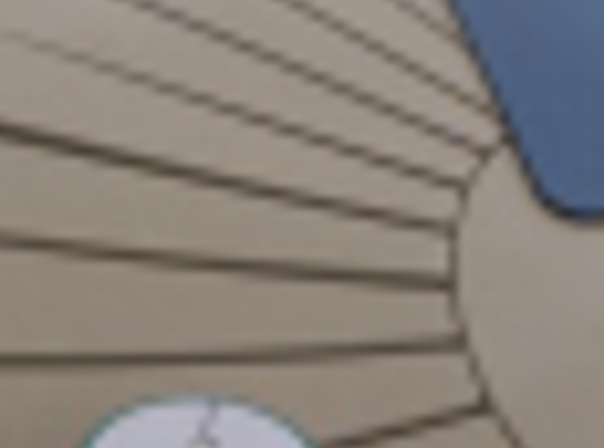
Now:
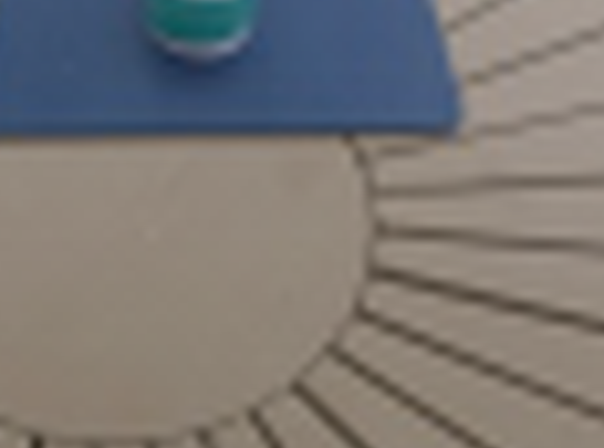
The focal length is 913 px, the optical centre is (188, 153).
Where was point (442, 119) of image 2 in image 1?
out of view
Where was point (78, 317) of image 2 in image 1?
out of view
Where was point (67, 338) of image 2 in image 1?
out of view
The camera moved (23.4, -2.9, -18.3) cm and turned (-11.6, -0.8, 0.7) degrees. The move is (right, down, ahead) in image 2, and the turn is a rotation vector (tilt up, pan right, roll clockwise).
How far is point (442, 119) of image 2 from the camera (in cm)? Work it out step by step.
Match in image 1: out of view, so can't triangulate
Depth by eye ≈ 46.4 cm
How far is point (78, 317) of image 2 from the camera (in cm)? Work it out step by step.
Match in image 1: out of view, so can't triangulate
Depth by eye ≈ 39.6 cm
